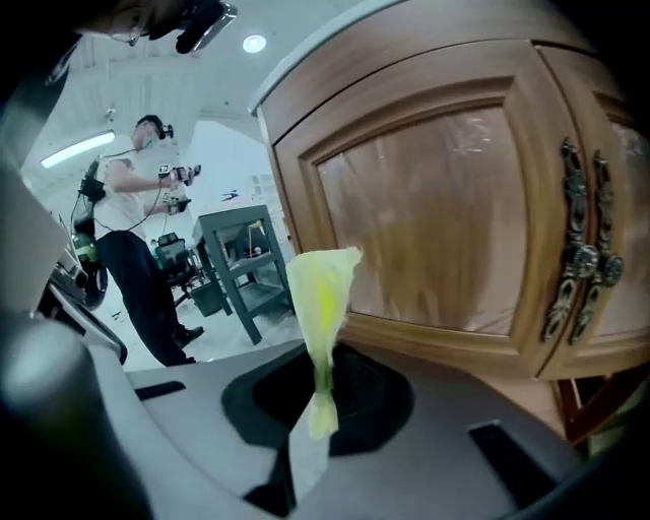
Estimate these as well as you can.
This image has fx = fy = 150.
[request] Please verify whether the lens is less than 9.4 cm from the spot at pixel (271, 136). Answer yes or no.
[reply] no
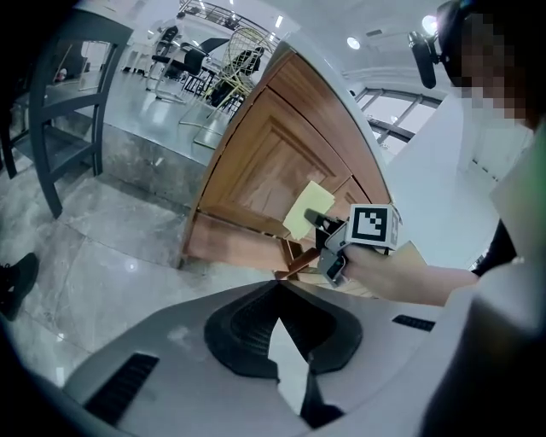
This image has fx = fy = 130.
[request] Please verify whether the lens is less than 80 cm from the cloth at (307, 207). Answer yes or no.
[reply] yes
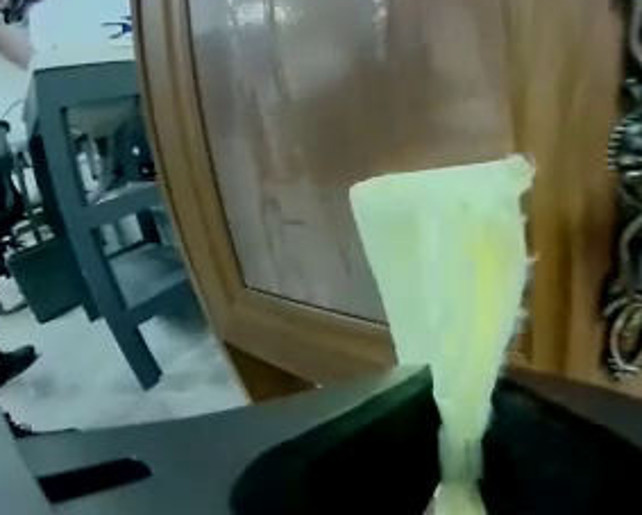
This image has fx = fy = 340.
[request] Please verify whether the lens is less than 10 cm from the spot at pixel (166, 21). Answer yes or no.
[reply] no
